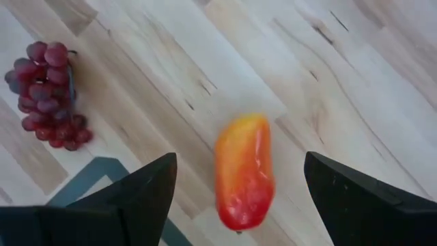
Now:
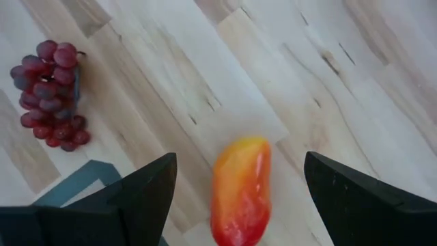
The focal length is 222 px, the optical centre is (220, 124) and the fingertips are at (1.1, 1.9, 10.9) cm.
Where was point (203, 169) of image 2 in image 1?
[204, 151]
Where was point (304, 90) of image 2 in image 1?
[299, 64]
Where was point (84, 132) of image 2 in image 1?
[85, 130]
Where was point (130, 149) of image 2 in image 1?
[132, 142]
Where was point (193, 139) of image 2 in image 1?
[192, 125]
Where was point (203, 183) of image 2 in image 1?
[205, 165]
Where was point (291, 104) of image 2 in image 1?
[287, 79]
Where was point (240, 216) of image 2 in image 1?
[243, 192]
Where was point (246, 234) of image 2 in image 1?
[250, 210]
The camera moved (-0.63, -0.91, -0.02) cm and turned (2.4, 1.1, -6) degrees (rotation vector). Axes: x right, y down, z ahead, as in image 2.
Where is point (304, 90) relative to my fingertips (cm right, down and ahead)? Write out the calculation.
In image 1: (299, 64)
Lens distortion: small
With the camera's turn undone = (299, 64) rotated by (-2.4, -1.1, 6) degrees = (299, 82)
Shift in y = 82 - 90 = -8 px, too small to triangulate
Estimated depth ≈ 25.0 cm
Right of the camera = (x - centre x) · depth / focal length = (304 - 220) · 25.0 / 222 = 9.5 cm
Down from the camera = (y - centre y) · depth / focal length = (90 - 124) · 25.0 / 222 = -3.8 cm
From the fingertips = (right, down, depth) - fingertips = (9.5, -3.8, 25.0) - (1.1, 1.9, 10.9) = (8.4, -5.7, 14.1) cm
Would the fingertips close on that exact spot? no
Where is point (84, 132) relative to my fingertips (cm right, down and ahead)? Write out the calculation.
In image 1: (85, 130)
Lens distortion: small
With the camera's turn undone = (85, 130) rotated by (-2.4, -1.1, 6) degrees = (79, 125)
Shift in y = 125 - 132 = -7 px, too small to triangulate
Estimated depth ≈ 26.8 cm
Right of the camera ≈ -16.7 cm
Down from the camera ≈ 0.9 cm
From the fingertips = (right, down, depth) - fingertips = (-16.7, 0.9, 26.8) - (1.1, 1.9, 10.9) = (-17.8, -1.0, 15.9) cm
Would the fingertips close on that exact spot? no
